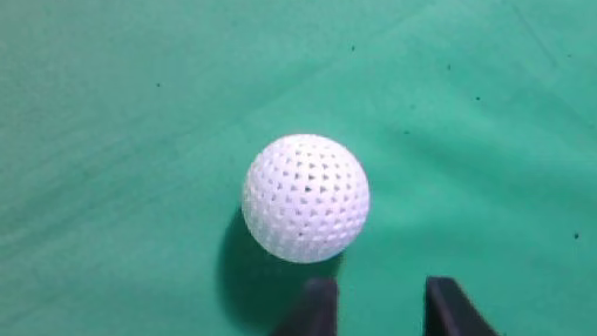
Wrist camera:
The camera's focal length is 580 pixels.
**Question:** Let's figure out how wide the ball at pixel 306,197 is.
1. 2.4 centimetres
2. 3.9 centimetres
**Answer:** 2. 3.9 centimetres

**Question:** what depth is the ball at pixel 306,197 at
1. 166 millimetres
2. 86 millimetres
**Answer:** 1. 166 millimetres

